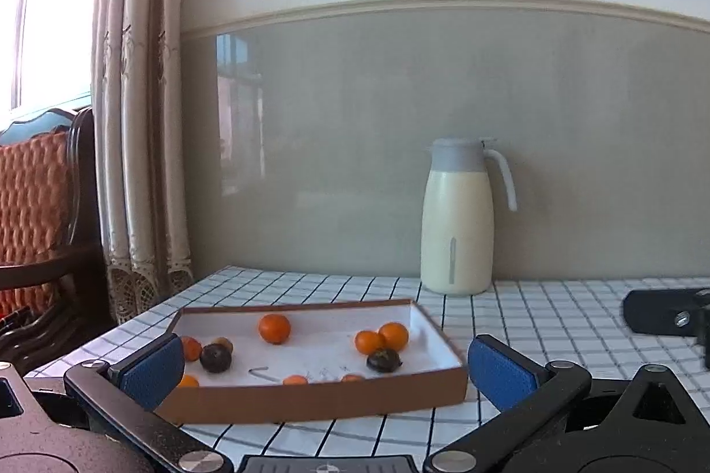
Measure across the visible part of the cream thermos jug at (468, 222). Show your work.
Real size: about 27.1 cm
Endpoints: (465, 294), (473, 139)
Size in pixels = sqrt((473 - 465)^2 + (294 - 139)^2) = 155 px
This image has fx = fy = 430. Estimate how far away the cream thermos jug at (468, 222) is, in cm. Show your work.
Depth = focal length * real size / size in pixels = 430 * 27.1 / 155 = 75.2 cm
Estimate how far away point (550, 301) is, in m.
0.68
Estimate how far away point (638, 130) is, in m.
0.69
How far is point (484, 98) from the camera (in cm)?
77.4
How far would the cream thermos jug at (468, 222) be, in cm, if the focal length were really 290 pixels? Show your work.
Depth = focal length * real size / size in pixels = 290 * 27.1 / 155 = 50.7 cm
